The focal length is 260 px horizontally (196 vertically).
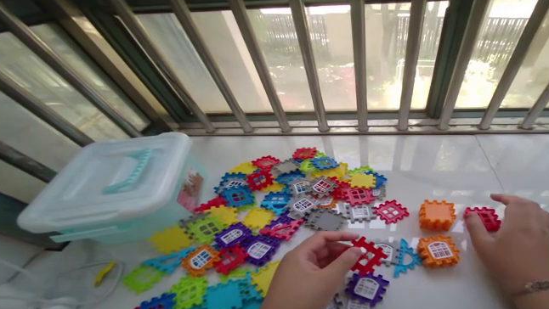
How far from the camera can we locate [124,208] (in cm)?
41.9

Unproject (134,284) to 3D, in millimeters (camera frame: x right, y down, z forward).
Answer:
(-200, 260, 456)

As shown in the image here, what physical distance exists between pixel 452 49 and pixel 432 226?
464mm

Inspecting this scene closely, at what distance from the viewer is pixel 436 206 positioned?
36.2 cm

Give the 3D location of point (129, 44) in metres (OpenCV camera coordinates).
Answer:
(-0.286, -0.304, 0.717)

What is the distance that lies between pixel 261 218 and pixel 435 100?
20.82 inches

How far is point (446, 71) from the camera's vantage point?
512 mm

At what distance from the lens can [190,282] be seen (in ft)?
1.39

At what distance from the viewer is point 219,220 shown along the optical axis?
496 mm

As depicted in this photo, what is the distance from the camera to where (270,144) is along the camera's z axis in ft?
2.37

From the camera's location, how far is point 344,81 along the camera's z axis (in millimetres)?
4169

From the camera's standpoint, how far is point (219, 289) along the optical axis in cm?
39.0

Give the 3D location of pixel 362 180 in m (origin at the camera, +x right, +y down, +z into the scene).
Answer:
(0.169, 0.065, 0.486)

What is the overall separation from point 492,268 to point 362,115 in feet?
1.54

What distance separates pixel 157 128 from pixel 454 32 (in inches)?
30.80

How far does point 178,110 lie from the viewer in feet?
2.75

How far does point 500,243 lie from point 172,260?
49.0 cm
